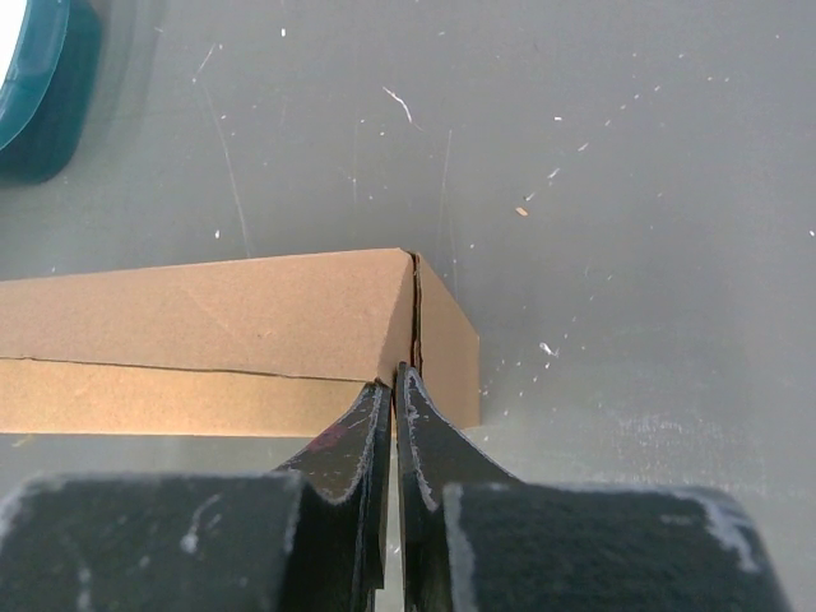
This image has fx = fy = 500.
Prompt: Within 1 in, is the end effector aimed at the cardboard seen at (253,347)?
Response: no

